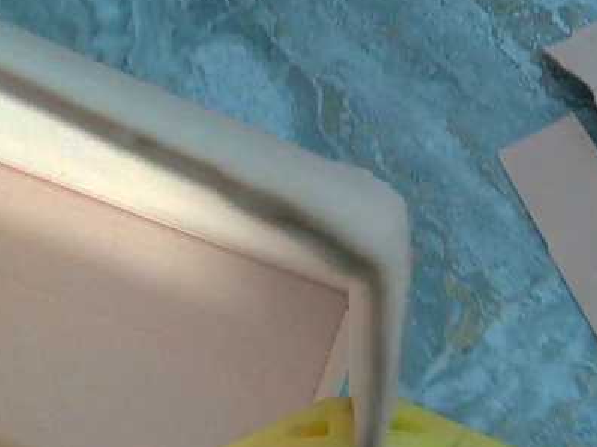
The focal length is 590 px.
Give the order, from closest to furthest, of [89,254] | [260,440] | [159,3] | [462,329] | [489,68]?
[260,440] → [89,254] → [462,329] → [489,68] → [159,3]

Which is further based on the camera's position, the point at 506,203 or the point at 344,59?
the point at 344,59

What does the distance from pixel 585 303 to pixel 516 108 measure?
0.273ft

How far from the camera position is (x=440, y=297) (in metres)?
0.219

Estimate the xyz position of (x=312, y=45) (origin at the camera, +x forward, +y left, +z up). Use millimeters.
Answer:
(250, -6, 77)

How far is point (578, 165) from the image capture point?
0.220 meters

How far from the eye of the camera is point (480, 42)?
244 mm

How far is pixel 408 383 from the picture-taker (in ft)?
0.694

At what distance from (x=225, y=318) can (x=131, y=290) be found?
3.1 cm

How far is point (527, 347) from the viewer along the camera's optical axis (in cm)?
21.1

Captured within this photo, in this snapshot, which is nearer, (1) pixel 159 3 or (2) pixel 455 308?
(2) pixel 455 308

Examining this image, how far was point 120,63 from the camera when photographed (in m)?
0.255

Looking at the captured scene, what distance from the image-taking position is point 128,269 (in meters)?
0.186

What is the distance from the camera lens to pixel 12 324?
192 mm

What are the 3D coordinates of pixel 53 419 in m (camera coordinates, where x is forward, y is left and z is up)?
(0.189, 0.075, -0.060)

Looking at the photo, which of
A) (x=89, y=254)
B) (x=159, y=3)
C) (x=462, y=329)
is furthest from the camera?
(x=159, y=3)

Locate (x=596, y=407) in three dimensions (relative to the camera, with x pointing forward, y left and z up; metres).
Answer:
(0.204, -0.107, -0.067)

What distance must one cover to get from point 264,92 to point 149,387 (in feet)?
0.413

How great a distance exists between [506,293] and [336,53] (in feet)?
0.399

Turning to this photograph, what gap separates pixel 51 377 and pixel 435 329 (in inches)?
5.13

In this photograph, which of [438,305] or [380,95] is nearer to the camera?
[438,305]

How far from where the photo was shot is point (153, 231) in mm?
186

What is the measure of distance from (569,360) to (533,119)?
97mm
